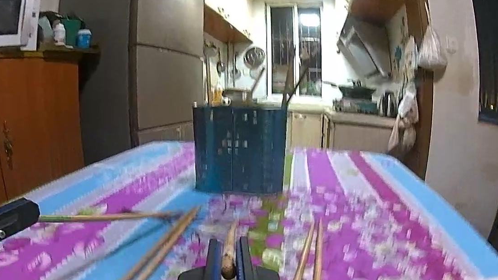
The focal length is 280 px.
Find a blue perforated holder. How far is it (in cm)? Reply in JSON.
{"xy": [241, 149], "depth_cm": 41.3}
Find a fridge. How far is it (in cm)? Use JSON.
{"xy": [146, 40], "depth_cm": 98.3}
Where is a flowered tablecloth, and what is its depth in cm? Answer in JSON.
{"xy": [409, 226], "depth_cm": 31.4}
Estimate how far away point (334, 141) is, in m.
1.721
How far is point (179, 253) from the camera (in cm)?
27.6
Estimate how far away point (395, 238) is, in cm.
28.9
